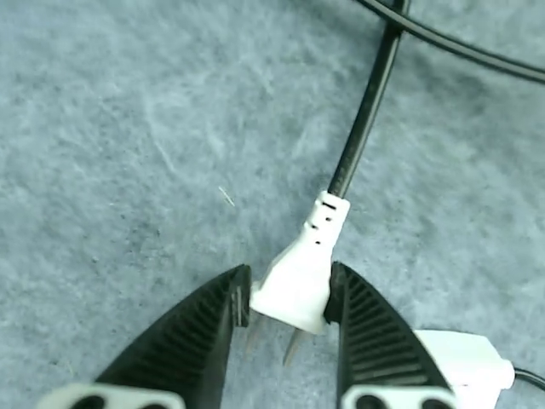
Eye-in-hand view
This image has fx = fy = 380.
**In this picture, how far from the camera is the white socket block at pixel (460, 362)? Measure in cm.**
13.6cm

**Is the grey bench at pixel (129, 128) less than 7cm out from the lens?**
no

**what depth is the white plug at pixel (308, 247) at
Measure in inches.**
4.6in

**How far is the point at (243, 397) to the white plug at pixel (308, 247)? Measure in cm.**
8.7cm

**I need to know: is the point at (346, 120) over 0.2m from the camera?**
no

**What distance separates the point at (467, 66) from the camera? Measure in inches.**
4.6in

